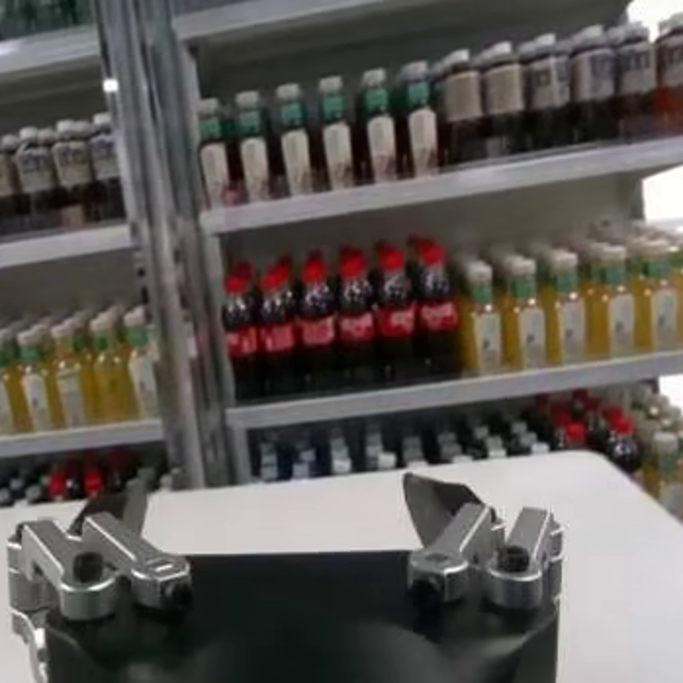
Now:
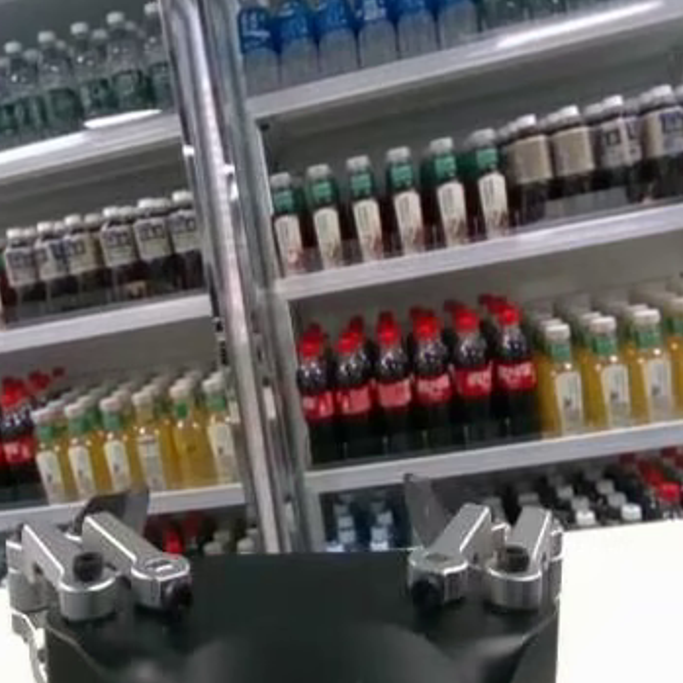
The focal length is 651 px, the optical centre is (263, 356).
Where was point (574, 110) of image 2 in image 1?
[507, 47]
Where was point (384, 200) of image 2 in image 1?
[314, 132]
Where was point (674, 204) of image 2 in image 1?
[599, 148]
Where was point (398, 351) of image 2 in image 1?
[324, 288]
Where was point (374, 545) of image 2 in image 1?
[295, 481]
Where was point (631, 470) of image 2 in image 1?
[544, 412]
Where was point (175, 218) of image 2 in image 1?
[96, 142]
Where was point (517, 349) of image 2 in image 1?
[440, 289]
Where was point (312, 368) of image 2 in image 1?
[236, 304]
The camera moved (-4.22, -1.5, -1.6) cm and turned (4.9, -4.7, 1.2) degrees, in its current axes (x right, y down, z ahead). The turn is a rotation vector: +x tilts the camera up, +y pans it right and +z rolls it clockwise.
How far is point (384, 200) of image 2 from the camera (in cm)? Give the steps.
Same point in image 1: (314, 132)
Lens distortion: small
Without the rotation = (314, 132) rotated by (-4.9, 4.7, -1.2) degrees = (362, 189)
Parallax in x = 362 - 384 = -22 px
Pixels from centre = 362 - 263 = 99 px
Depth = (focal length * move right - pixels from centre * move ahead) / parallax = (651 * (-4.22) - 99 * (-1.6)) / (-22) = (-2747.22 - (-158.4)) / (-22) = -2588.82 / (-22) = 117.7 cm
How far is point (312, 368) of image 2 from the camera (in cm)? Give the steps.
Same point in image 1: (236, 304)
Lens distortion: small
Without the rotation = (236, 304) rotated by (-4.9, 4.7, -1.2) degrees = (289, 360)
Parallax in x = 289 - 312 = -23 px
Pixels from centre = 289 - 263 = 26 px
Depth = (focal length * move right - pixels from centre * move ahead) / parallax = (651 * (-4.22) - 26 * (-1.6)) / (-23) = (-2747.22 - (-41.6)) / (-23) = -2705.62 / (-23) = 117.6 cm
